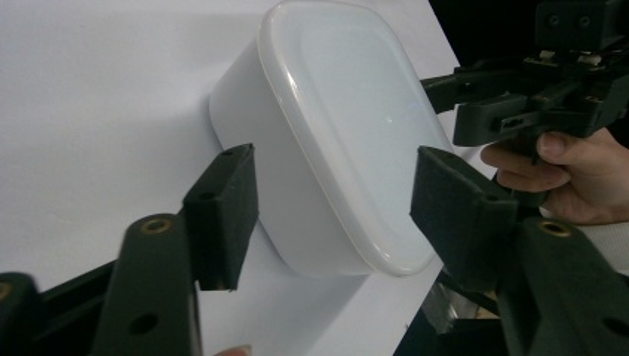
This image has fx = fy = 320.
I'd like to know the distance between pixel (528, 270) and pixel (393, 192). Use cm. A rough figure will do. Return JSON.

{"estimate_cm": 8}

Given the container @ (349, 126) and pixel (454, 261), return the one farther from the camera. Return JSON.

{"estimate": "container @ (349, 126)"}

Less than 8 centimeters from the camera: is that where pixel (239, 22) is? Return JSON.

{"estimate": false}

Work out how far pixel (528, 270) is from the camera's viewpoint. Use cm. A rough figure will do. Return JSON.

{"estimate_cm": 7}

Say the depth of pixel (294, 276). Use cm. A rough figure will do. Return JSON.

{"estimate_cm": 17}

Tell me if pixel (393, 192) is beyond 9.3 centimeters from the camera. Return JSON.

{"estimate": true}

Checking: how far is pixel (294, 276) from the container @ (349, 126)? Use cm. A rough figure will do. Return JSON.

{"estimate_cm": 8}

dist pixel (112, 175) to pixel (454, 261)? Use cm. A rough figure will do. Return JSON.

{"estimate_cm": 12}

